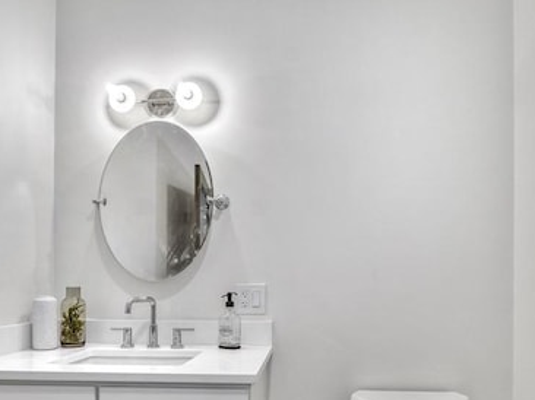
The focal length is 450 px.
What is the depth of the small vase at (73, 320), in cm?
175.5
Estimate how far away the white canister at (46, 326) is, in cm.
167.6
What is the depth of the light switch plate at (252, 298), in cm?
179.9
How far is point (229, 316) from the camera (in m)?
1.71
